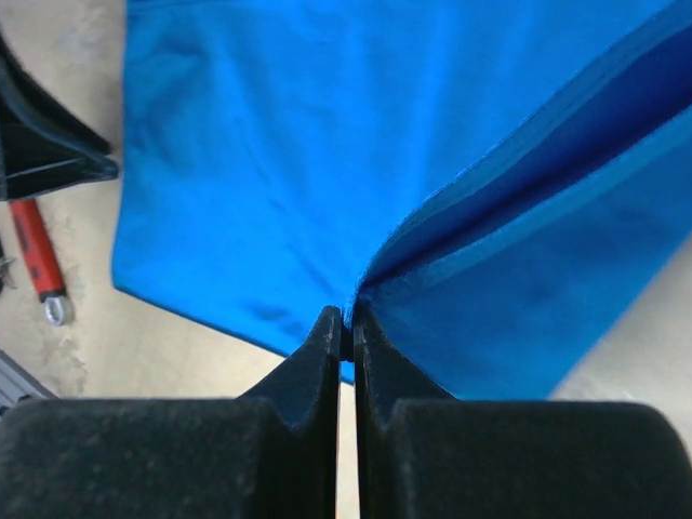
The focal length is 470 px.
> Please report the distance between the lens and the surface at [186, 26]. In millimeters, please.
311
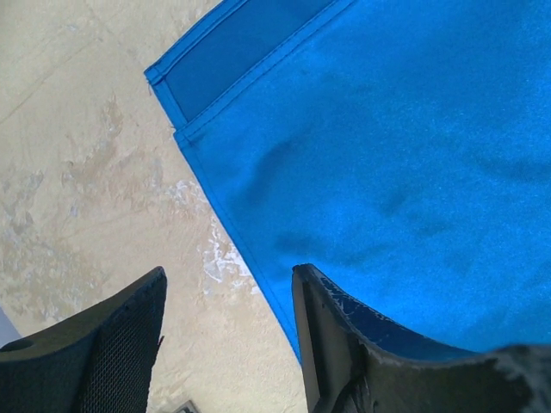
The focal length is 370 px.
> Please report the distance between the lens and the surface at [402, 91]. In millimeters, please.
170
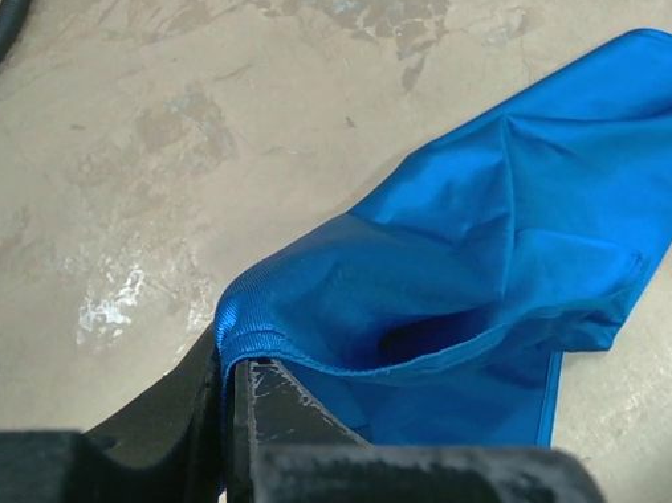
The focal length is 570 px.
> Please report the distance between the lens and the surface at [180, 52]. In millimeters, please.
485
